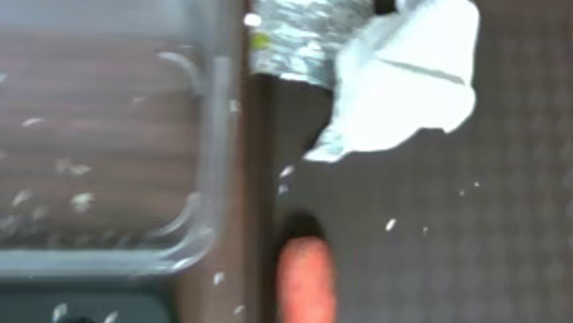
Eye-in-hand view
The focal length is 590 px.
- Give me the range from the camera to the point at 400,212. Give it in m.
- I'd estimate 0.331m.
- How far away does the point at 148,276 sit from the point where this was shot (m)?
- Approximately 0.319m.
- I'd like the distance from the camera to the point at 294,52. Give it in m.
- About 0.306m from the camera.
